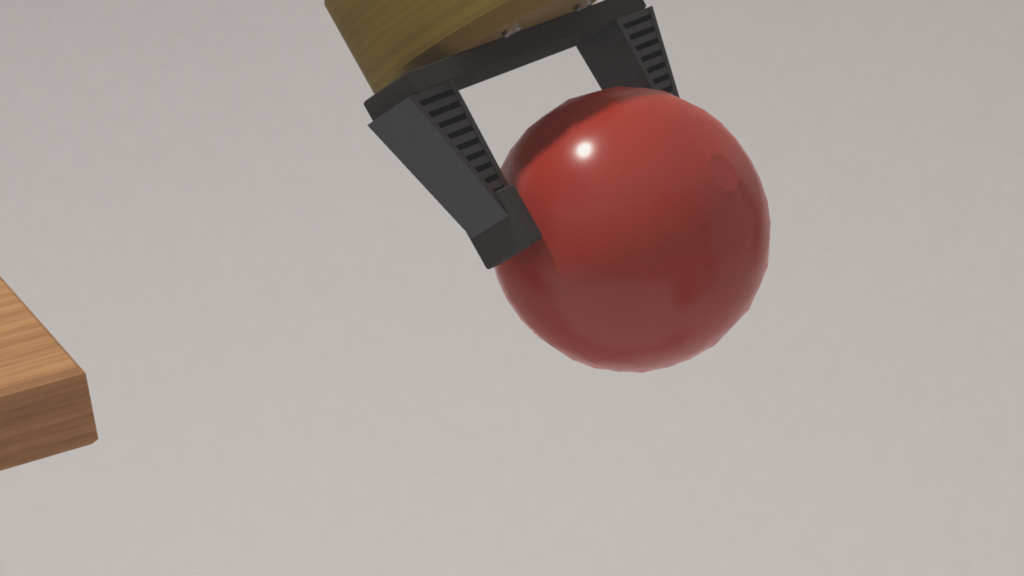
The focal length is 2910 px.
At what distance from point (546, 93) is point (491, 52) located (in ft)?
7.475

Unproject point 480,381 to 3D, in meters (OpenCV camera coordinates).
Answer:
(-0.025, 0.076, 2.372)

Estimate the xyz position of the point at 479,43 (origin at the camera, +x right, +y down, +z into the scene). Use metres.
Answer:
(-0.008, -0.062, 0.743)

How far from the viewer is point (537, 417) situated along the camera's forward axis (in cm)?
229.5

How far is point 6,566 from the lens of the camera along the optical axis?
2166 mm

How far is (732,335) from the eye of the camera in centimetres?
239.6

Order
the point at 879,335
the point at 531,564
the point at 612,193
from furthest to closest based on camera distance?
the point at 879,335
the point at 531,564
the point at 612,193

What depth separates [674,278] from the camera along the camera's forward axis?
729mm

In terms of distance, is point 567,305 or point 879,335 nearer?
point 567,305

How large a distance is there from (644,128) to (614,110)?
0.034 ft

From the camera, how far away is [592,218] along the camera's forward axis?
2.385ft

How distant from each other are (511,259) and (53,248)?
2074mm

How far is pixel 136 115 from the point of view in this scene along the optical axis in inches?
122.64

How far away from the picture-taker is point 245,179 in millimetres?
2887

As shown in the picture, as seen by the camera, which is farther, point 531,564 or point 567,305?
point 531,564

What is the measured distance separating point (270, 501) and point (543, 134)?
1495 mm

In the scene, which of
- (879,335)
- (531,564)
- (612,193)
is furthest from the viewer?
(879,335)

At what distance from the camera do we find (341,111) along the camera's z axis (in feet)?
9.992

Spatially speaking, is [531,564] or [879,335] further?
[879,335]

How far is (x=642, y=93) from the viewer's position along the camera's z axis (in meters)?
0.751

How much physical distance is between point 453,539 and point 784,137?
82.9cm

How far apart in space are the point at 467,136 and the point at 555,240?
3.4 cm

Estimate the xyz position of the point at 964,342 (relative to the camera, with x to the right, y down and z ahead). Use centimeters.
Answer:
(36.3, 4.4, 233.0)
